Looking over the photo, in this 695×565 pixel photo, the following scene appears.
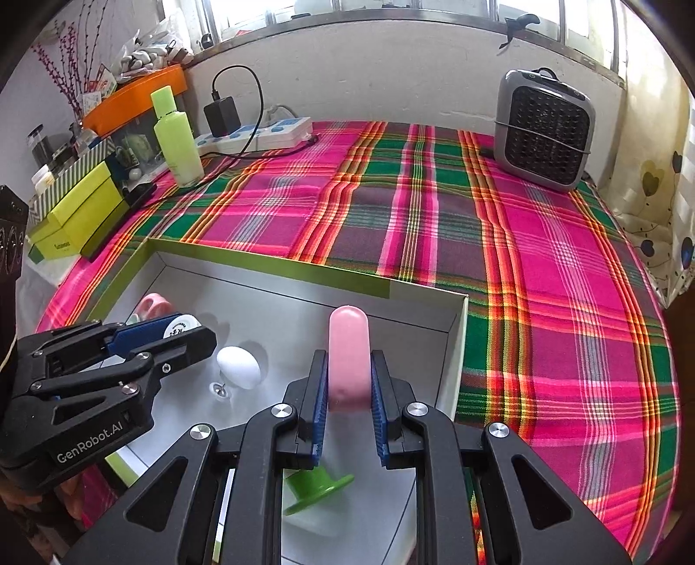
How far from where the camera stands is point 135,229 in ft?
0.87

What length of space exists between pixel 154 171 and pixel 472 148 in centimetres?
60.1

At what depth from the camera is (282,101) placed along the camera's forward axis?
0.44 meters

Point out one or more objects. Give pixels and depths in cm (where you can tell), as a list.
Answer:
- pink clip (349, 352): 11.4 cm
- jar (180, 326)

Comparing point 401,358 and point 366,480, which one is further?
point 401,358

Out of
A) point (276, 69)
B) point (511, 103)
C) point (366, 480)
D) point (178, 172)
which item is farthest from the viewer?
point (276, 69)

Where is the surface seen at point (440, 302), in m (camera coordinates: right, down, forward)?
(0.045, 0.005, 0.122)

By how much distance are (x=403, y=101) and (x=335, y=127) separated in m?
0.15

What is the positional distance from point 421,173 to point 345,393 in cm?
23.6

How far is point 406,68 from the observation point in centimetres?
34.1

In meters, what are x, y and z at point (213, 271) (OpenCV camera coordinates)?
(-0.096, -0.014, 0.177)

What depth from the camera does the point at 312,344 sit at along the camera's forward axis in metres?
0.15

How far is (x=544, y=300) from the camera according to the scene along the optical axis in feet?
0.48

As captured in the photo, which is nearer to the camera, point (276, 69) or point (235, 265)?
point (235, 265)

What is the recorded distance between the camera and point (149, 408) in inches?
3.02

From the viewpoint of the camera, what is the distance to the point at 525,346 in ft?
0.42

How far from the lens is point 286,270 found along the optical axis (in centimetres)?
14.4

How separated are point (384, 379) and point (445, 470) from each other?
4.7cm
